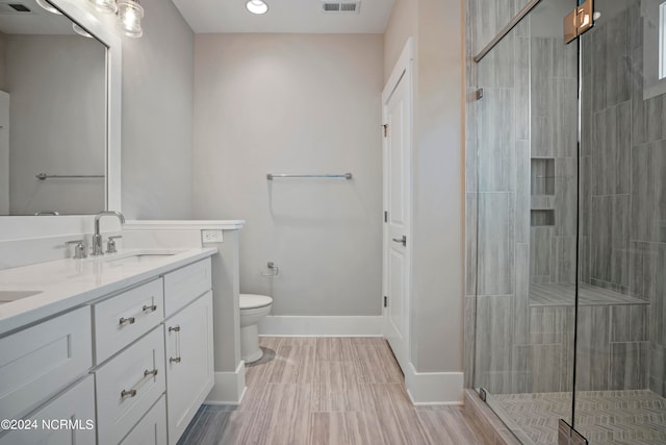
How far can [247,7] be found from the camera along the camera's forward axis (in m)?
2.58

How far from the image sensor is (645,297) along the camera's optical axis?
133 centimetres

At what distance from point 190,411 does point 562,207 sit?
1.74 meters

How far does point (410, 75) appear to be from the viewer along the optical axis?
199 centimetres

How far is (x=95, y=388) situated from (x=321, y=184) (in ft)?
7.45

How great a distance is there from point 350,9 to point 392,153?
112 cm

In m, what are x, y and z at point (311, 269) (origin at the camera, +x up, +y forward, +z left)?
(-0.40, 3.00, 0.18)

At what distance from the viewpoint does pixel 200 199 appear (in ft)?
9.75

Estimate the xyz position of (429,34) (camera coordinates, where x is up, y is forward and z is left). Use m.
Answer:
(1.00, 1.88, -0.52)

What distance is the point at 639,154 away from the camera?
1278mm

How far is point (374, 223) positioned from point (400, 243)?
2.15ft

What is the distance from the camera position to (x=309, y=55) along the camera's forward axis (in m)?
2.96

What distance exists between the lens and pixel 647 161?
4.14 ft

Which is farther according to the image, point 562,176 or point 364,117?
point 364,117

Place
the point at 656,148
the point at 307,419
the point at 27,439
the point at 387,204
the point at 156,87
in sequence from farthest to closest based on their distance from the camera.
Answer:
1. the point at 387,204
2. the point at 156,87
3. the point at 307,419
4. the point at 656,148
5. the point at 27,439

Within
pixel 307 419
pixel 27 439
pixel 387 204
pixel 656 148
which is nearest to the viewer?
pixel 27 439

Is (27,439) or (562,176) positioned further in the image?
(562,176)

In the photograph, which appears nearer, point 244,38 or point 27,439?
point 27,439

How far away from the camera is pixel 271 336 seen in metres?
2.98

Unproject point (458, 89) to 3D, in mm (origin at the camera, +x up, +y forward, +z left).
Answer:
(719, 1892, -677)

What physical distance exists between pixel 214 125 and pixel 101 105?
1.22m

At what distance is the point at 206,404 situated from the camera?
1.88 metres

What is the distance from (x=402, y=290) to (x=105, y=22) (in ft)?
7.35
